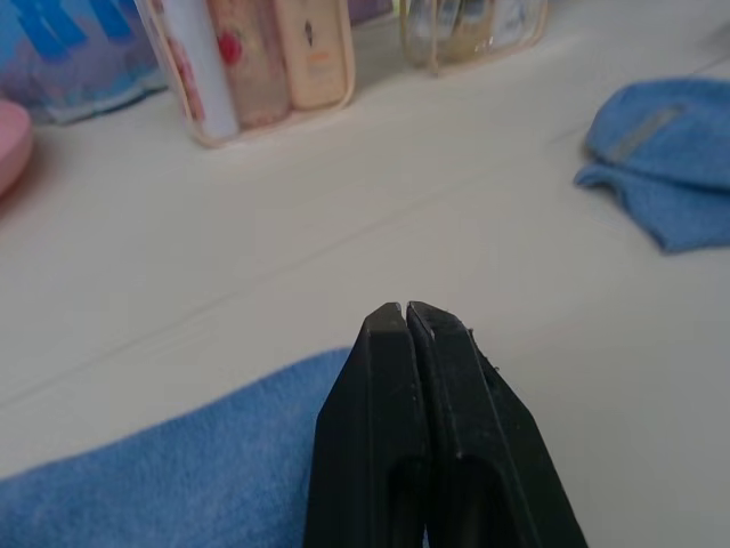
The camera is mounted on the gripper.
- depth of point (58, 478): 13.9 centimeters
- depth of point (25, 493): 13.7 centimeters
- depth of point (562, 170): 23.3 centimeters
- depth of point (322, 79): 30.5 centimeters
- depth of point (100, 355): 18.5 centimeters
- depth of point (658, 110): 23.0 centimeters
